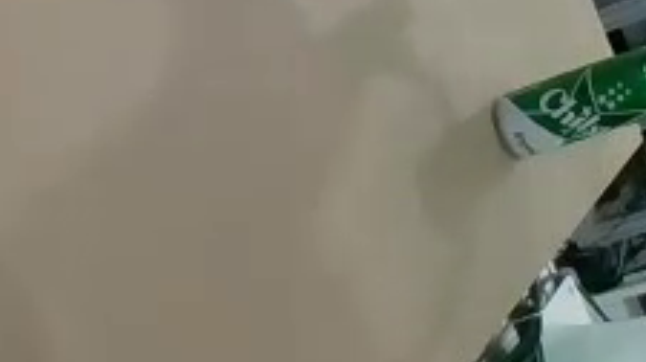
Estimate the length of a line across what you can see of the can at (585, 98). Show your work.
Real size ≈ 5.1 cm
Endpoints: (575, 68), (597, 134)
Size in the image = √((597 - 575)² + (134 - 68)²) = 70 px
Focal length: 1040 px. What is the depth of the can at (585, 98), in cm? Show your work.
Depth = focal length × real size / size in the image = 1040 × 5.1 / 70 = 75.8 cm
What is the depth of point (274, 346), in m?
0.508
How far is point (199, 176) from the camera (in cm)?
49.2
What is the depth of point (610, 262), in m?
2.898
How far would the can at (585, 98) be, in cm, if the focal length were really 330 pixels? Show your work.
Depth = focal length × real size / size in the image = 330 × 5.1 / 70 = 24.0 cm
